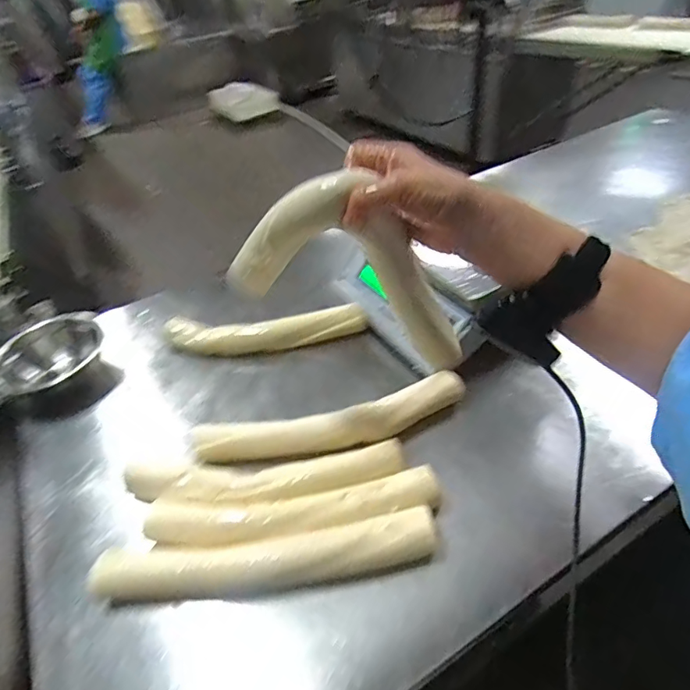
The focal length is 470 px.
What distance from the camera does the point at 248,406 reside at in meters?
0.676

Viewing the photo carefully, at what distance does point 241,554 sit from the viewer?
0.493 meters

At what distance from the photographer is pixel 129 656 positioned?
45.6cm

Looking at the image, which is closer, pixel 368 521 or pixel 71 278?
pixel 368 521

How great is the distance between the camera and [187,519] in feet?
1.717

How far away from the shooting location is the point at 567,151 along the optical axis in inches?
48.73

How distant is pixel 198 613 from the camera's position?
0.476 meters

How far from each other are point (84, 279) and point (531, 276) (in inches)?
74.12

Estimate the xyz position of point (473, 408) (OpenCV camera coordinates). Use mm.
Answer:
(168, 83, 622)

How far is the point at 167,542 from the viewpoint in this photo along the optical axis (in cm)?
50.9

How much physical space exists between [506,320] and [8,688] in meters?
0.547

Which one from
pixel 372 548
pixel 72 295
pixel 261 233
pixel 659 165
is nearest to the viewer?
pixel 261 233

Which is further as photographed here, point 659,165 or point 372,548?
point 659,165

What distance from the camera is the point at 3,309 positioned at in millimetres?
927

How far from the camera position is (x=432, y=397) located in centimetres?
60.8

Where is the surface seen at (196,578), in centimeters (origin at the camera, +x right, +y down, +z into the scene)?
(-15.1, 23.7, 48.2)

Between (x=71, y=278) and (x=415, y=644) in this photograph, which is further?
(x=71, y=278)

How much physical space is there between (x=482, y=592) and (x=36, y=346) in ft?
2.305

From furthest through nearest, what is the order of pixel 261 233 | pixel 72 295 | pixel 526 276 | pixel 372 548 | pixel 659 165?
1. pixel 72 295
2. pixel 659 165
3. pixel 372 548
4. pixel 261 233
5. pixel 526 276

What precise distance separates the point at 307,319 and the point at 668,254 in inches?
25.72

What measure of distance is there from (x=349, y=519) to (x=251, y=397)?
254 millimetres

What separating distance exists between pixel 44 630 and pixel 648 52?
2.929 m

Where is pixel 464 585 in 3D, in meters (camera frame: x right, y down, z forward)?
(0.122, 0.244, 0.483)
